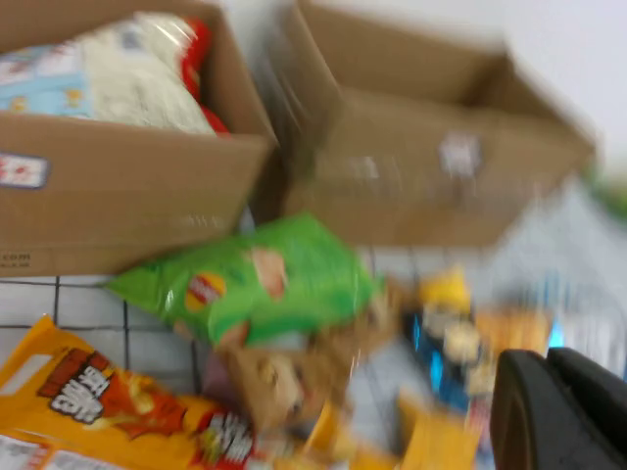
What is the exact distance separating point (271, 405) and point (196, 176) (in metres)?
0.166

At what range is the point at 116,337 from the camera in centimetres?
44.9

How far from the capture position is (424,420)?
449 mm

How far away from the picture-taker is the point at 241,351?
0.399 m

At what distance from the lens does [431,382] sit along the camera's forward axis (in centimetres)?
51.2

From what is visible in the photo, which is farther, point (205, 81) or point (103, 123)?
point (205, 81)

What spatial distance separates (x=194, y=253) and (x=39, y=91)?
0.173 m

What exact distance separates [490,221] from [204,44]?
33.2cm

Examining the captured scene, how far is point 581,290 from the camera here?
70.7cm

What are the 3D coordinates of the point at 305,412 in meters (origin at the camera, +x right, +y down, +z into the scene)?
(-0.003, 0.114, 0.396)

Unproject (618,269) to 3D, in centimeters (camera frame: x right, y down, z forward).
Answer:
(40.2, 3.5, 77.7)

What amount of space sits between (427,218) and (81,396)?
0.361m

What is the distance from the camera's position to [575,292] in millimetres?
701

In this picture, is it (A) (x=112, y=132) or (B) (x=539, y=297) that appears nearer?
(A) (x=112, y=132)

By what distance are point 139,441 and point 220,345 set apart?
87 millimetres

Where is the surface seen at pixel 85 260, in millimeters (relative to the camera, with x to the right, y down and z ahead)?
(-173, 14, 459)

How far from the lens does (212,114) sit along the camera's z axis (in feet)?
1.698

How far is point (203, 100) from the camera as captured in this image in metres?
0.560

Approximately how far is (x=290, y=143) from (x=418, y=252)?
0.211 meters

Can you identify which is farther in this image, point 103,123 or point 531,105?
point 531,105

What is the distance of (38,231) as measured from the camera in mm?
416
